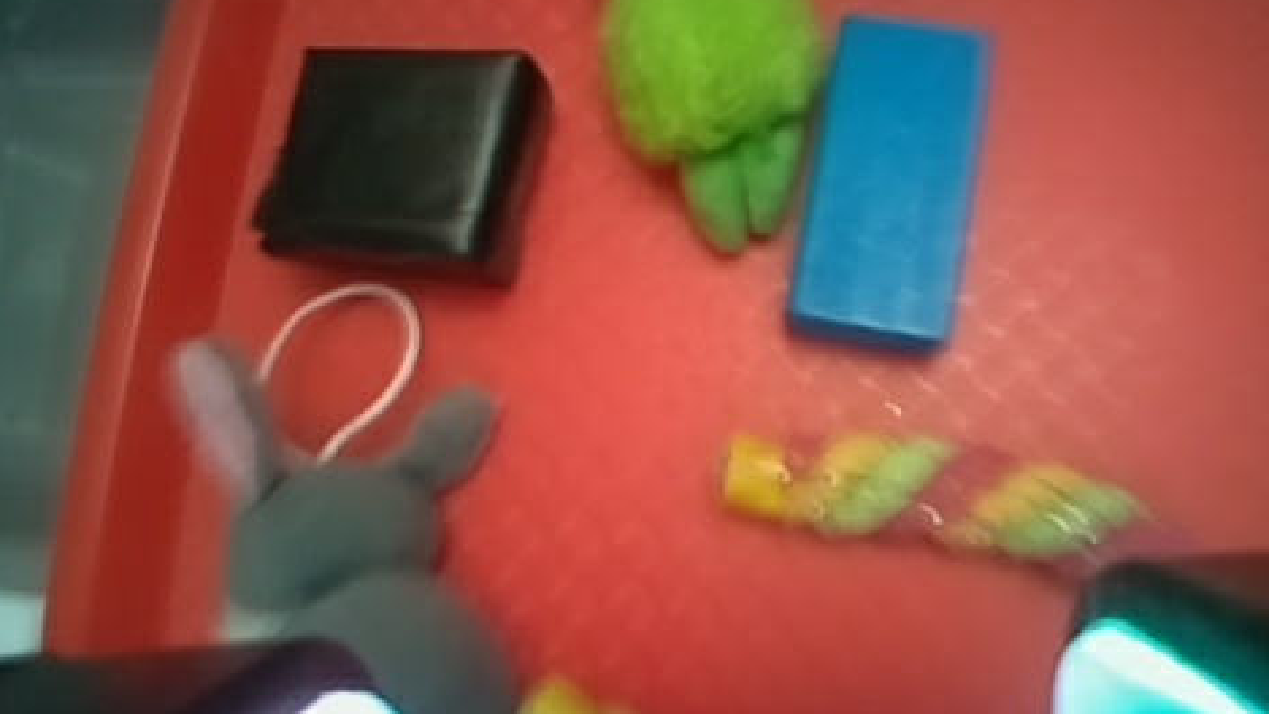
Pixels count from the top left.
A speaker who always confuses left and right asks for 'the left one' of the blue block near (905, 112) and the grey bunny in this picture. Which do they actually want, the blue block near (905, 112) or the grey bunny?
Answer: the blue block
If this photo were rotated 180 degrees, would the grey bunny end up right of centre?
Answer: yes
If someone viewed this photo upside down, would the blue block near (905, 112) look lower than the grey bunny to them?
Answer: yes
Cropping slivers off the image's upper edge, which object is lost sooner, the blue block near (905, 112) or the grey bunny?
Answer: the blue block
